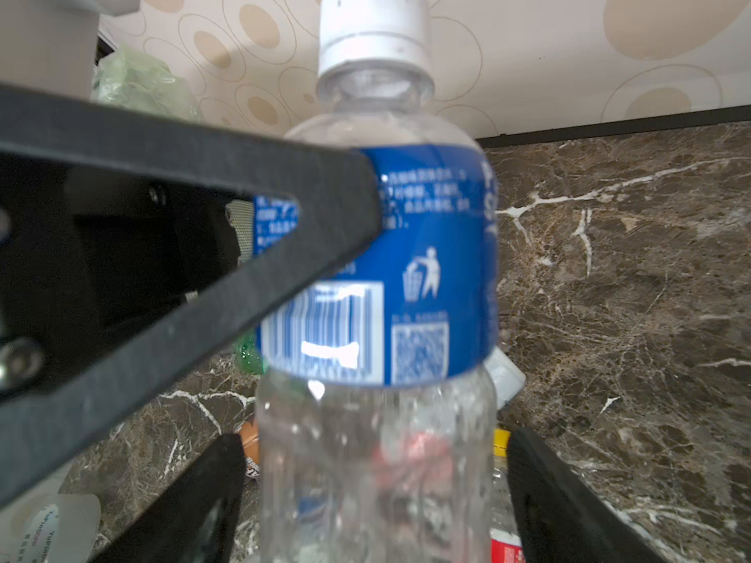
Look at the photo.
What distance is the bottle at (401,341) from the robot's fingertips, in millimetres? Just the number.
45
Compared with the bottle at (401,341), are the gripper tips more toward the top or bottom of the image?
bottom
